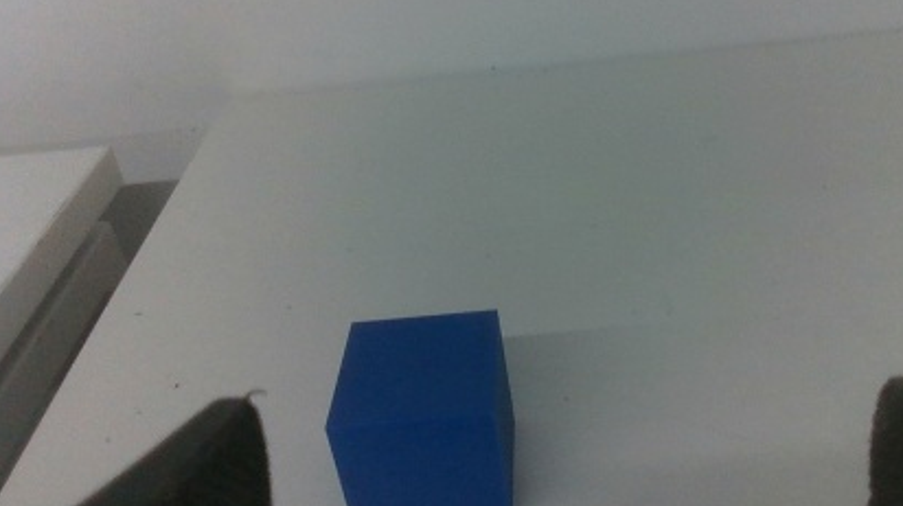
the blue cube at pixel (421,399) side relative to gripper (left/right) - left
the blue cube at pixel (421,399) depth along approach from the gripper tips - 0.153 metres
